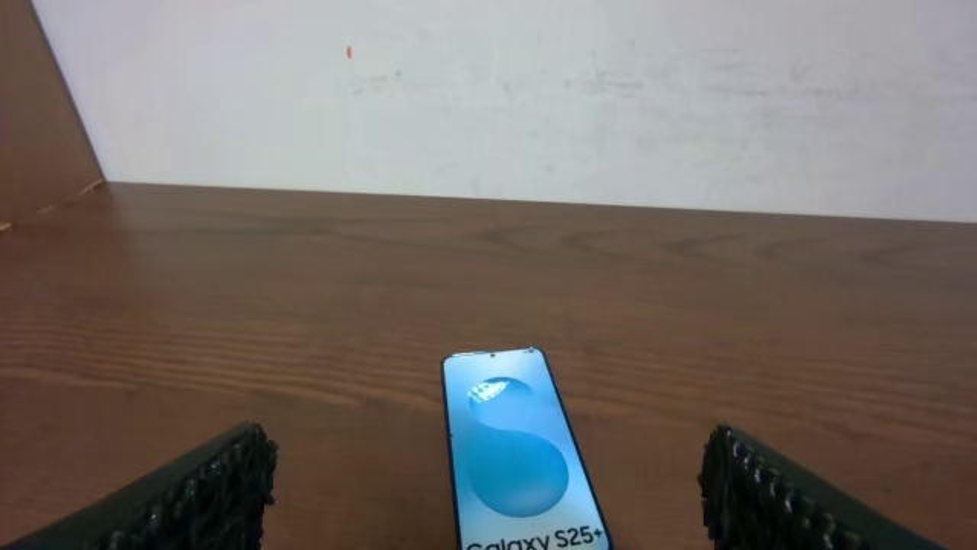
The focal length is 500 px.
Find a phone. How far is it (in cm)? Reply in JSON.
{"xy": [527, 509], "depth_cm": 25.6}
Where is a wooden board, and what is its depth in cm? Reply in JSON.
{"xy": [216, 306], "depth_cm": 41.5}
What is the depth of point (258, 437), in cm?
9.2
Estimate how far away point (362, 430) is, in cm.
30.8
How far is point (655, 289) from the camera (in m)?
0.45
